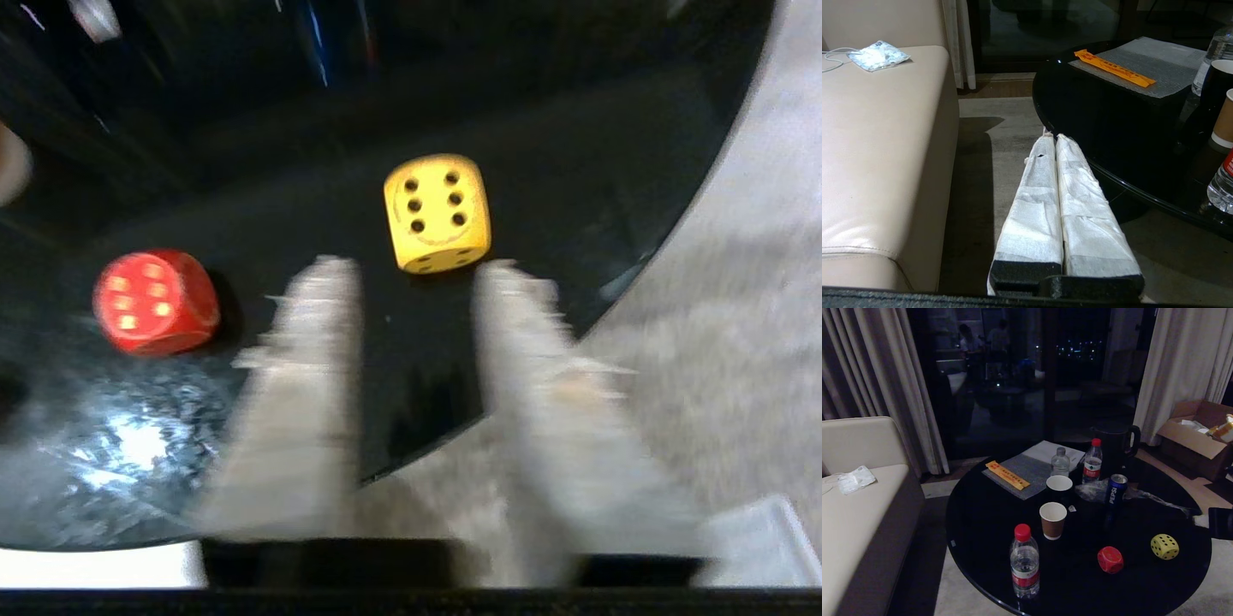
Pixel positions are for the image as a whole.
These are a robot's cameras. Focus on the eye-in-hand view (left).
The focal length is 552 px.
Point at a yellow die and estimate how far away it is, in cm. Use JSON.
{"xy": [437, 215], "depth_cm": 29.3}
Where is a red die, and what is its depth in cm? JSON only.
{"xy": [156, 301], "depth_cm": 30.4}
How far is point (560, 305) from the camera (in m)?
0.320
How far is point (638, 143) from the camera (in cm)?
33.5
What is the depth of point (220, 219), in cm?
36.4
